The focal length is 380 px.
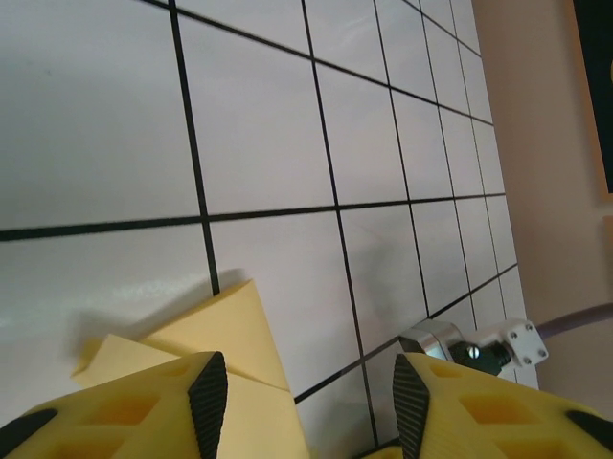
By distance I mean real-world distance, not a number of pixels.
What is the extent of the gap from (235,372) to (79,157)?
0.108 metres

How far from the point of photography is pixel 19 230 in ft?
0.402

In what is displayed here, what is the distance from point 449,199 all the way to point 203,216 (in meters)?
0.289

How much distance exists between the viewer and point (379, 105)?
0.306 meters

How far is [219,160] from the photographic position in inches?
7.26

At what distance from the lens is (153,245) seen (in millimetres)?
155

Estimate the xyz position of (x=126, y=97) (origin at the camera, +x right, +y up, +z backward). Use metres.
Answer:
(-0.073, 0.055, -0.154)

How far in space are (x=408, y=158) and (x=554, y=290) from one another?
0.388 m

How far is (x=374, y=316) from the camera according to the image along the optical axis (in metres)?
0.262

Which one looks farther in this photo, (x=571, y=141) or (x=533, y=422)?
(x=571, y=141)

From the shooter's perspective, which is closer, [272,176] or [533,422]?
[533,422]

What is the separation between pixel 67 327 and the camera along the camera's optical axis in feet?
0.423

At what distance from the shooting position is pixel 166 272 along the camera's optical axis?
0.157 m

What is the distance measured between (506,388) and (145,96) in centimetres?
16.4

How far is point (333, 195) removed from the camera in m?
0.247

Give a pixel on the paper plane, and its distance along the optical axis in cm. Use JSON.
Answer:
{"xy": [225, 329], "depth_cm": 16.5}

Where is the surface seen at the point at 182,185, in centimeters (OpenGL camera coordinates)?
(-5.4, 2.0, -16.8)

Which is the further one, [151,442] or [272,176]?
[272,176]
